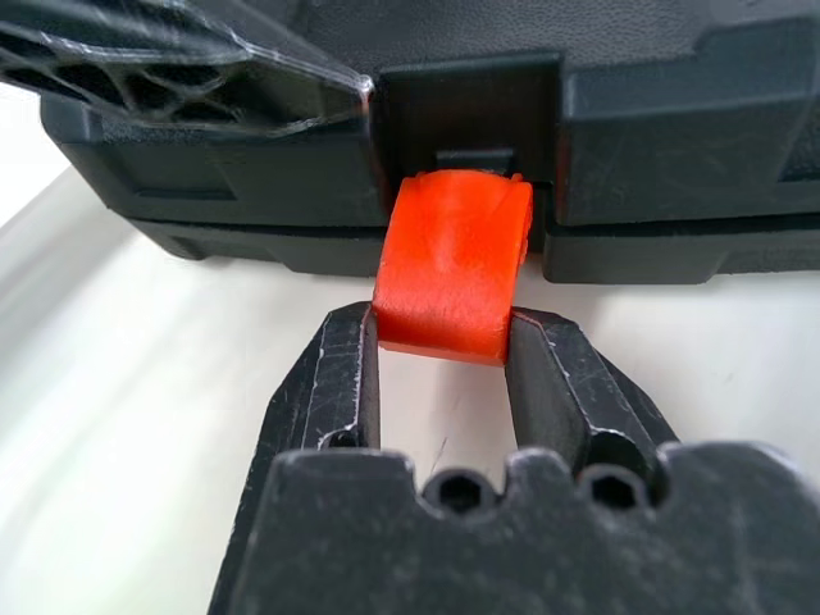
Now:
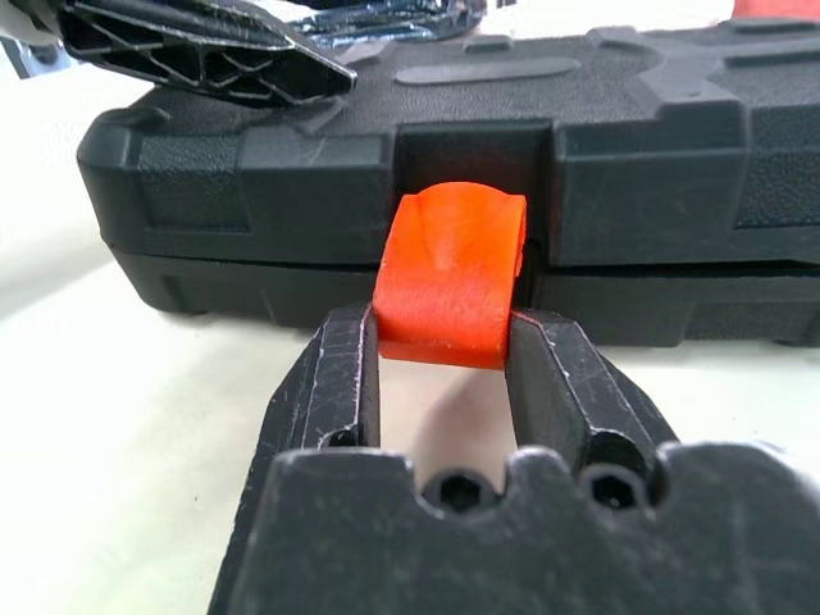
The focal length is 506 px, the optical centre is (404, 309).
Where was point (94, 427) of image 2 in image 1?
[140, 388]
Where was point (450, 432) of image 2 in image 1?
[463, 389]
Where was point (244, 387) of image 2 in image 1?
[266, 339]
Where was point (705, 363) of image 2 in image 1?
[736, 297]
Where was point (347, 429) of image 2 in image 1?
on the gripper
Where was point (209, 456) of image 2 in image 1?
[244, 416]
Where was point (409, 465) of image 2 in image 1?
on the gripper
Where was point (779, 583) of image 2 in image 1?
on the gripper
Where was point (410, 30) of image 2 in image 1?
out of view
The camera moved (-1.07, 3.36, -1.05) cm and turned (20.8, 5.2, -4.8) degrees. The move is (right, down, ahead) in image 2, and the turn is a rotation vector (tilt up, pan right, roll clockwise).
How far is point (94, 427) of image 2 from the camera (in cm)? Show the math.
In image 1: (140, 388)
Lens distortion: small
Corrected for the turn = (140, 388) rotated by (-20.8, -5.2, 4.8) degrees = (22, 578)
Parallax in y = 578 − 427 = 151 px
Pixels from centre = 578 − 309 = 269 px
Depth = (focal length × move down − pixels from centre × move ahead) / parallax = (506 × 3.36 − 269 × (-1.05)) / 151 = (1700.16 − (-282.45)) / 151 = 1982.61 / 151 = 13.1 cm
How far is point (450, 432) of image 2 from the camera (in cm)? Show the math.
In image 1: (463, 389)
Lens distortion: small
Corrected for the turn = (463, 389) rotated by (-20.8, -5.2, 4.8) degrees = (405, 601)
Parallax in y = 601 − 432 = 169 px
Pixels from centre = 601 − 309 = 292 px
Depth = (focal length × move down − pixels from centre × move ahead) / parallax = (506 × 3.36 − 292 × (-1.05)) / 169 = (1700.16 − (-306.6)) / 169 = 2006.76 / 169 = 11.9 cm
